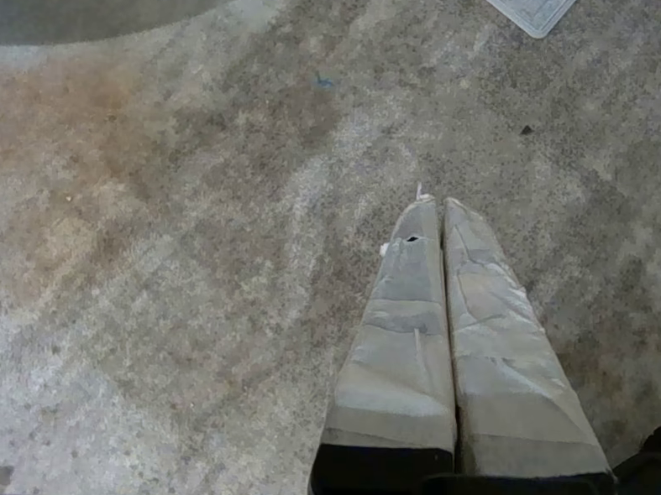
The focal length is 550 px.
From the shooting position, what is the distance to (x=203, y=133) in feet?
2.06

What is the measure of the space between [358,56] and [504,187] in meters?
0.23

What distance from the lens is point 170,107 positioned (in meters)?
0.63

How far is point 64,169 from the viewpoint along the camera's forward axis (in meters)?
0.63

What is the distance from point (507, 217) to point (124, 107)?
17.68 inches

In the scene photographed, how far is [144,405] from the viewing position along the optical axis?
601 millimetres

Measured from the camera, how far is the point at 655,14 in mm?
613

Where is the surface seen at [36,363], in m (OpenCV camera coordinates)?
(-0.311, 0.124, 0.613)

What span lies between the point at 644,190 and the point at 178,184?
531mm

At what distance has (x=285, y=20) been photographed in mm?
637

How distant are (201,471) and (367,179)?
1.180 feet

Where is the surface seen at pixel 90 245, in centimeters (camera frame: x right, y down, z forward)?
(-26.0, -0.2, 62.2)

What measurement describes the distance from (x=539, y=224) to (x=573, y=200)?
4.9 centimetres

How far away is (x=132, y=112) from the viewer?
63.5 cm

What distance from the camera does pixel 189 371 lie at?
0.60 meters

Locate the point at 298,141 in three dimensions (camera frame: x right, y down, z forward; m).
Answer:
(-0.035, -0.120, 0.621)

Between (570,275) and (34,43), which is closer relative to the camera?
(570,275)

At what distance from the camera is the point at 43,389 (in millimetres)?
609

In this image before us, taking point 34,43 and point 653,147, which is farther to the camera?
point 34,43

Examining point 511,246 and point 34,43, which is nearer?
point 511,246

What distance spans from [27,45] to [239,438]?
19.73 inches
